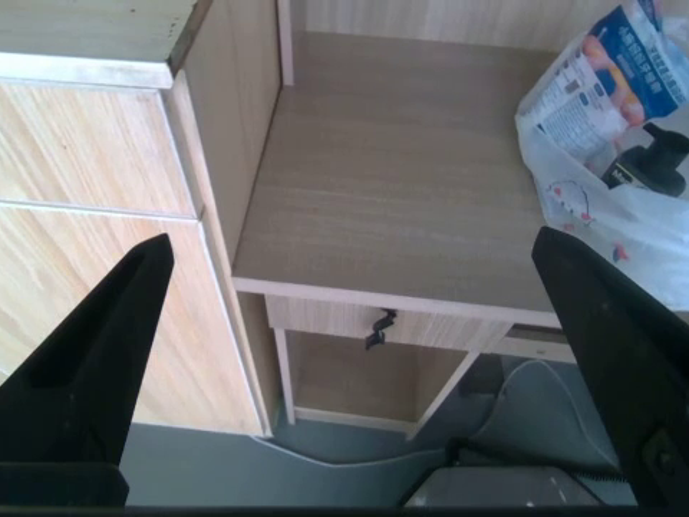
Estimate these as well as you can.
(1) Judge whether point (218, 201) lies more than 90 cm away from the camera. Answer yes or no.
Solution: No.
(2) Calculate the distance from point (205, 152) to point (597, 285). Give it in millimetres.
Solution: 323 mm.
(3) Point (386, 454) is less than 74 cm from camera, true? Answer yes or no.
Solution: No.
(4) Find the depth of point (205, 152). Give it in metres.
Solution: 0.372 m.
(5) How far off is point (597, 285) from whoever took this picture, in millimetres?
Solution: 108 mm.
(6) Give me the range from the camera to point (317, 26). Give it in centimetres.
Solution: 76.6 cm.
